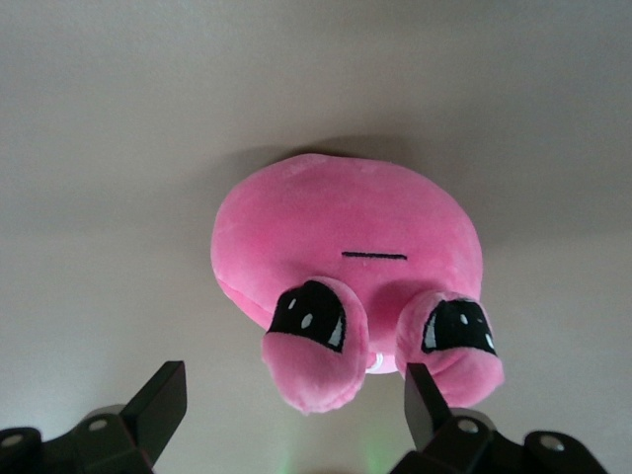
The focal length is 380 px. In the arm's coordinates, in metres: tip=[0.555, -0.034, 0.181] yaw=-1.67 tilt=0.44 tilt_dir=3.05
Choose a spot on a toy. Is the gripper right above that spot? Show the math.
Toy: pixel (347, 237)
Spot straight below the gripper: (295, 385)
Error right in the image ≈ 0.027 m
Error up in the image ≈ 0.034 m
Image right, in the arm's axes = (cos(yaw), sin(yaw)) = (cos(-1.67), sin(-1.67)) = (-0.099, -0.995)
Image up, in the arm's axes = (-sin(yaw), cos(yaw)) = (0.995, -0.099)
Move = error right * image right + error up * image up = 0.027 * (-0.099, -0.995) + 0.034 * (0.995, -0.099) = (0.031, -0.030) m
New position = tip + move = (0.555, -0.034) + (0.031, -0.030) = (0.586, -0.064) m
Distance to move = sqrt(0.031^2 + (-0.030)^2) = 0.043 m
Lined up (within 0.02 m)? 0.043 >= 0.02, so no
